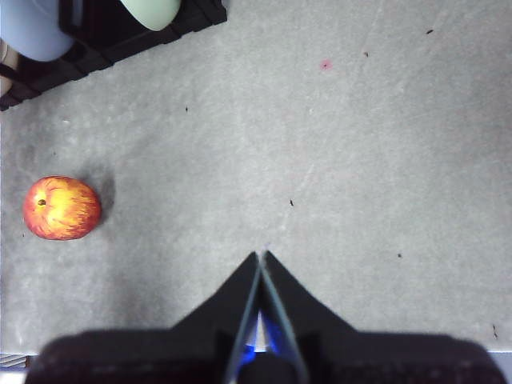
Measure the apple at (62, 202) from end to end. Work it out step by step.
Real size ≈ 7.0 cm
Endpoints: (62, 176), (62, 240)
Size in pixels = 240 - 176 = 64 px
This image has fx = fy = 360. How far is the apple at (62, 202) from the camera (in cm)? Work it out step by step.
Distance = focal length × real size / size in pixels = 360 × 7.0 / 64 = 39.4 cm
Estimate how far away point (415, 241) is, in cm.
28.8
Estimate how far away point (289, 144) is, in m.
0.343
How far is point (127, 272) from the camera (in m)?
0.408
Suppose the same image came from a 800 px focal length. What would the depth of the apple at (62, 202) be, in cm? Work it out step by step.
Distance = focal length × real size / size in pixels = 800 × 7.0 / 64 = 87.5 cm
